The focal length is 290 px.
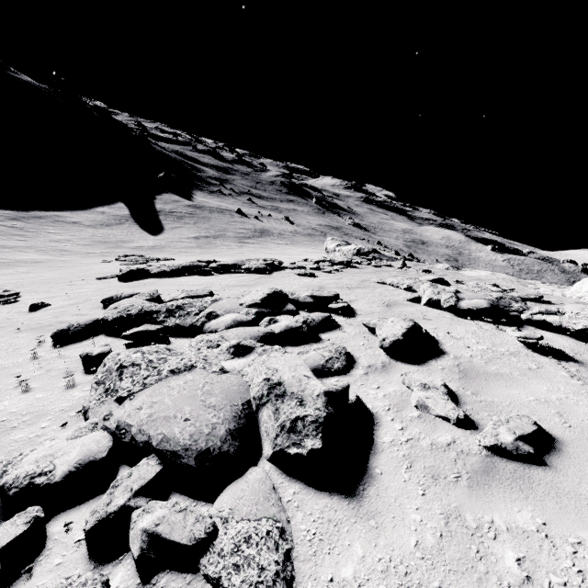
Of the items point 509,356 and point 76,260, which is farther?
point 76,260

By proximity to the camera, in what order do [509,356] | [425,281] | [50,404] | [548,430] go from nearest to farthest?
[548,430]
[50,404]
[509,356]
[425,281]

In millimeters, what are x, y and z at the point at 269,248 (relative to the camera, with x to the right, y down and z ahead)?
(-3364, -6284, 40625)

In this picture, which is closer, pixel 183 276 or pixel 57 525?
pixel 57 525

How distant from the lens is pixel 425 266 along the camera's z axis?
86.5 ft

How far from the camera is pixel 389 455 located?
9.54ft

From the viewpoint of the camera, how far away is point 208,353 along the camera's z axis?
182 inches

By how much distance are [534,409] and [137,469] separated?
14.2 feet

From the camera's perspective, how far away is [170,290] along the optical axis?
1070cm

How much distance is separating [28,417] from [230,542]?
3686 millimetres

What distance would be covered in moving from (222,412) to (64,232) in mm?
39493

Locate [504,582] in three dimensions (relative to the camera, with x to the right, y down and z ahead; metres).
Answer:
(1.35, 1.85, 1.88)

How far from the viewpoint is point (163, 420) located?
3119 millimetres

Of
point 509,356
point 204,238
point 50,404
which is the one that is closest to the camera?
point 50,404

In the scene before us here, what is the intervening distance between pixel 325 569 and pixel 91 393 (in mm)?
3581

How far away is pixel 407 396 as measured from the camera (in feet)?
12.6

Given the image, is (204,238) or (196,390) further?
(204,238)

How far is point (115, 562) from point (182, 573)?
1.79 ft

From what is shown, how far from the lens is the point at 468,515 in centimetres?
230

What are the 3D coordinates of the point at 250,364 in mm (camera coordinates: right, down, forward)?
(-619, 997, 4172)

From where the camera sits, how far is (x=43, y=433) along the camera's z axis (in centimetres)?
368

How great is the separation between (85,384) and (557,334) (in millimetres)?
9294

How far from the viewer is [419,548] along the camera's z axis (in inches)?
82.9
